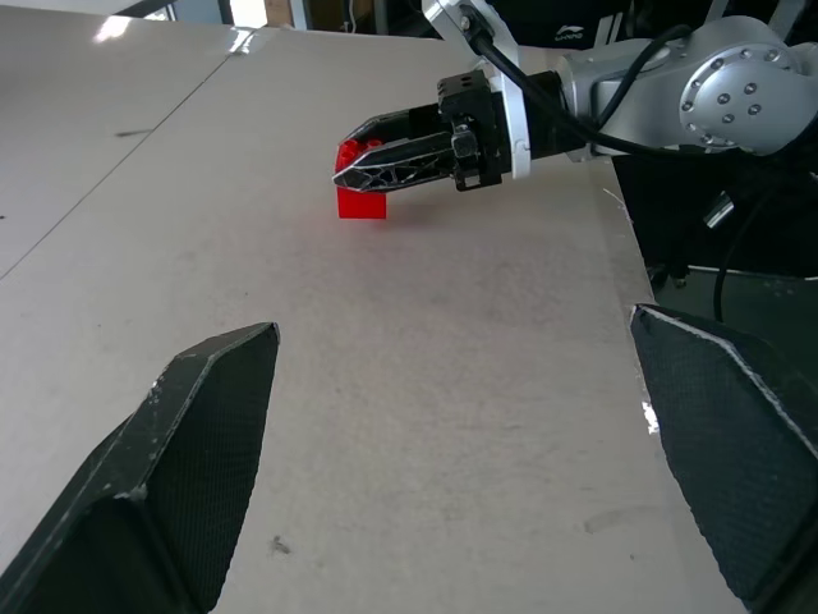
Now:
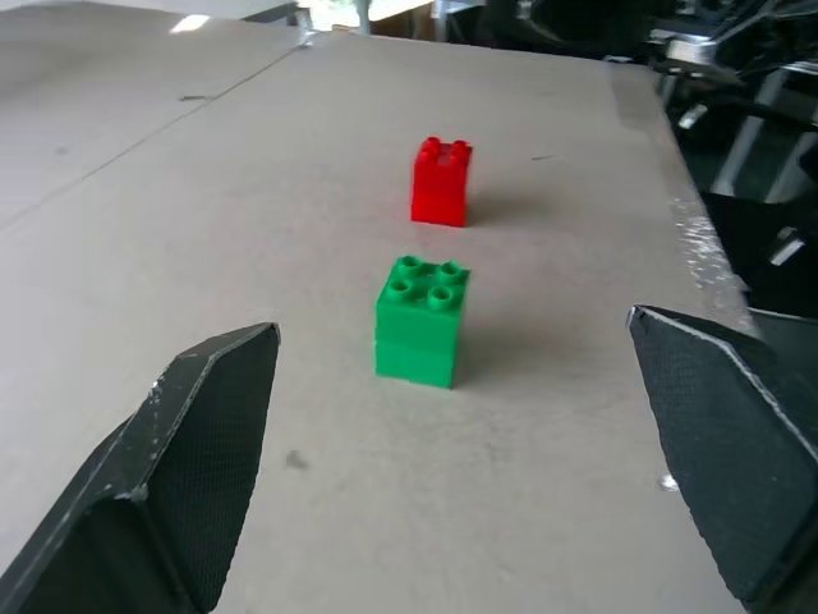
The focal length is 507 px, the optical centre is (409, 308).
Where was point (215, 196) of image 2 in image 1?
[169, 259]
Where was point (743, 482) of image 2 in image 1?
on the gripper
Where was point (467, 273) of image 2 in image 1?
moved
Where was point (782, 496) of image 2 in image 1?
on the gripper
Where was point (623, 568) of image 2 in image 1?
out of view
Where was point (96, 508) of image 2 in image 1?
on the gripper
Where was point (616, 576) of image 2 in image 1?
out of view
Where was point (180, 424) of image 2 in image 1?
on the gripper
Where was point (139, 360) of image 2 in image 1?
hidden
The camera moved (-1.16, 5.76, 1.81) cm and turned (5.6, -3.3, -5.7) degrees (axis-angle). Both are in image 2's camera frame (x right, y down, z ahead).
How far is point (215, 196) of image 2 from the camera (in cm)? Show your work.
In image 1: (169, 259)
Lens distortion: small
Without the rotation = (169, 259) rotated by (-5.6, 3.3, 5.7) degrees = (209, 288)
Parallax in y = 288 - 196 = 92 px
Pixels from centre = 288 - 308 = -20 px
Depth = (focal length · move down - pixels from centre · move ahead) / parallax = (507 · 5.76 - (-20) · 1.81) / 92 = (2920.32 - (-36.2)) / 92 = 2956.52 / 92 = 32.1 cm
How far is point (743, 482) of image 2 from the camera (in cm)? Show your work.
In image 1: it moves with the camera, so can't triangulate
Depth by eye ≈ 6.8 cm
